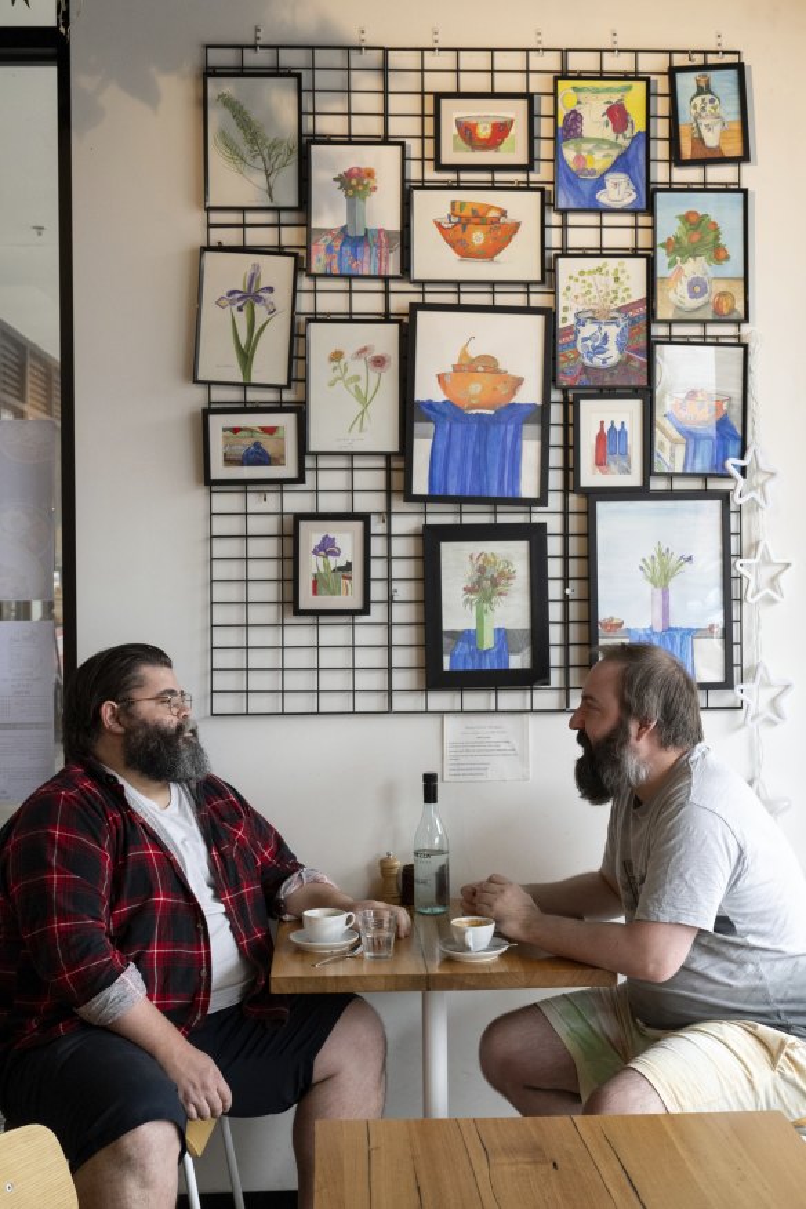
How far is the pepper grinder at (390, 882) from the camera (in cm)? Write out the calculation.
Endpoints: (390, 853), (390, 904)
Real size ≈ 11.9 cm
Apparent size = 904 − 853 = 51 px
Focal length ≈ 1170 px
Depth = focal length × real size ÷ apparent size = 1170 × 11.9 ÷ 51 = 273.0 cm
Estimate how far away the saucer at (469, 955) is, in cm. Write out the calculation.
Endpoints: (440, 951), (511, 947)
Real size ≈ 13.3 cm
Apparent size = √((511 − 440)² + (951 − 947)²) = 71 px
Depth = focal length × real size ÷ apparent size = 1170 × 13.3 ÷ 71 = 219.2 cm
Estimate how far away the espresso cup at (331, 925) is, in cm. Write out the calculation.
Endpoints: (302, 923), (354, 923)
Real size ≈ 10.0 cm
Apparent size = 354 − 302 = 52 px
Depth = focal length × real size ÷ apparent size = 1170 × 10.0 ÷ 52 = 225.0 cm
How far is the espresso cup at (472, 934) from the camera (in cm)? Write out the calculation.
Endpoints: (451, 932), (494, 932)
Real size ≈ 8.1 cm
Apparent size = 494 − 451 = 43 px
Depth = focal length × real size ÷ apparent size = 1170 × 8.1 ÷ 43 = 220.4 cm
